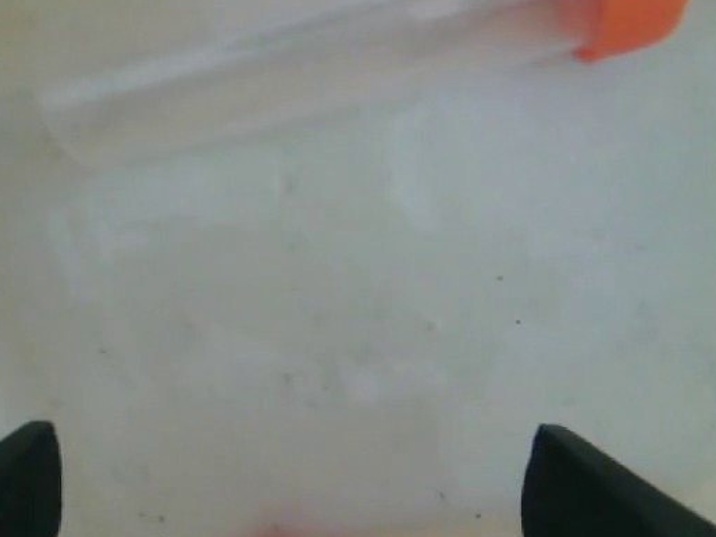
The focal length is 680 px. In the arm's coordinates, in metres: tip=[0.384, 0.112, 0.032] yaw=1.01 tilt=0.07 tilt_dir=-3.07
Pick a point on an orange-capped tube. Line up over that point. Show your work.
Orange-capped tube: pixel (166, 68)
Where the gripper would land: (303, 393)
Offset right in the image ≈ -0.028 m
Offset up in the image ≈ 0.067 m
Image right, in the arm's axes = (cos(yaw), sin(yaw)) = (cos(1.01), sin(1.01)) = (0.532, 0.847)
Image up, in the arm's axes = (-sin(yaw), cos(yaw)) = (-0.847, 0.532)
Move = offset right × image right + offset up × image up = -0.028 × (0.532, 0.847) + 0.067 × (-0.847, 0.532) = (-0.072, 0.012) m
Goal = tip + move = (0.384, 0.112) + (-0.072, 0.012) = (0.312, 0.124) m
Length of the move = √((-0.072)² + 0.012²) = 0.073 m
Lined up to begin with (within 0.02 m)? 0.073 ≥ 0.02, so no
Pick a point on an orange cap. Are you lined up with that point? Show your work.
Orange cap: pixel (626, 20)
Where the gripper would land: (303, 393)
Offset right in the image ≈ 0.050 m
Offset up in the image ≈ 0.076 m
Image right, in the arm's axes = (cos(yaw), sin(yaw)) = (cos(1.01), sin(1.01)) = (0.532, 0.847)
Image up, in the arm's axes = (-sin(yaw), cos(yaw)) = (-0.847, 0.532)
Move = offset right × image right + offset up × image up = 0.050 × (0.532, 0.847) + 0.076 × (-0.847, 0.532) = (-0.038, 0.083) m
Goal = tip + move = (0.384, 0.112) + (-0.038, 0.083) = (0.346, 0.195) m
Length of the move = √((-0.038)² + 0.083²) = 0.091 m
Lined up (within 0.02 m)? 0.091 ≥ 0.02, so no
